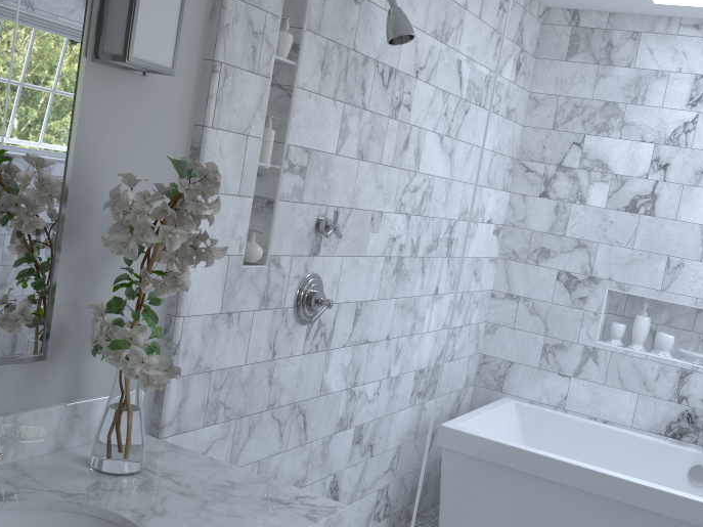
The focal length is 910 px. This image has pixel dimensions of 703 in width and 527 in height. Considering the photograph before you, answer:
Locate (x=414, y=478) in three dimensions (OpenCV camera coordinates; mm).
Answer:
(387, 1311, 5480)

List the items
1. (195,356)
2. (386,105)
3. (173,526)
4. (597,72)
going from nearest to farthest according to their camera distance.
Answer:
(173,526), (195,356), (386,105), (597,72)

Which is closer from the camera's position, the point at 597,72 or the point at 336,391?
the point at 336,391

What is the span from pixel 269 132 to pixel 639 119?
8.77ft

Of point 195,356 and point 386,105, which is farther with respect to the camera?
point 386,105

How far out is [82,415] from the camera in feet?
6.93

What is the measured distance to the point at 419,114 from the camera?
606 cm

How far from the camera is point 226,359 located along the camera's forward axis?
16.3 feet

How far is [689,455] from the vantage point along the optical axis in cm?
529

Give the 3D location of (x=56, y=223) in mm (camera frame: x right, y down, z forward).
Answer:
(-617, -83, 1927)

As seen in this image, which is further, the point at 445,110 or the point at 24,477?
the point at 445,110

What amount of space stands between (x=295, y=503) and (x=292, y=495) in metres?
0.05

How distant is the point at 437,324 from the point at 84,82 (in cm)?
405

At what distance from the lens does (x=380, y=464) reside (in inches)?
206

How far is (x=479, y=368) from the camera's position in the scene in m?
6.09

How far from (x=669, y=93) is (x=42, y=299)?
18.1 ft

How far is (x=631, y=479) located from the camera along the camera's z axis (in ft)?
15.4

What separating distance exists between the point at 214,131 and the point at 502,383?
13.3 feet

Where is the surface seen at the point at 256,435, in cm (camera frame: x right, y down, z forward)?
(-51, 92, 484)

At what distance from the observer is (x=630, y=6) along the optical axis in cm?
669

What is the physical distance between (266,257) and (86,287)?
321 cm

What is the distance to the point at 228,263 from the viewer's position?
17.1 ft

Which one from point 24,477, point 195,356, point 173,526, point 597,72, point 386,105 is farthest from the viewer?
point 597,72
